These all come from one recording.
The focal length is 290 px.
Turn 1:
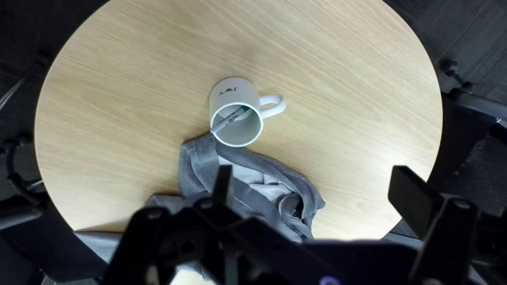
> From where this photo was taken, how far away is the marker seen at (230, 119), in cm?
51.1 centimetres
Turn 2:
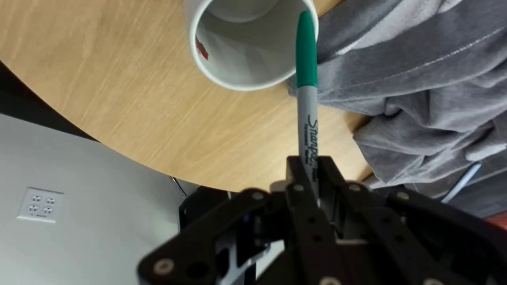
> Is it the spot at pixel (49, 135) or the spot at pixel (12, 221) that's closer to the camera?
The spot at pixel (12, 221)
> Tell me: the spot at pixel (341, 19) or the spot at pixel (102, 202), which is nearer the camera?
The spot at pixel (341, 19)
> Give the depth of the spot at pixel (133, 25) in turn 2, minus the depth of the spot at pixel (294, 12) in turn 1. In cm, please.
-21.9 centimetres
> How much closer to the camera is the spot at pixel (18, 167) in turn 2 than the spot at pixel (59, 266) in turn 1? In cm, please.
20.5 centimetres
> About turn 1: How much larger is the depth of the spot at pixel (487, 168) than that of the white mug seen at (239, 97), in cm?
60.3 centimetres
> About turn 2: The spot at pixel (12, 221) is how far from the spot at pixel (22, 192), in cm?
11.3 centimetres
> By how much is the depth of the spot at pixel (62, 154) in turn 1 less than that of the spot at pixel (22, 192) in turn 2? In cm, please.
48.9 centimetres
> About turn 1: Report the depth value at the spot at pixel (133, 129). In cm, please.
59.9 centimetres
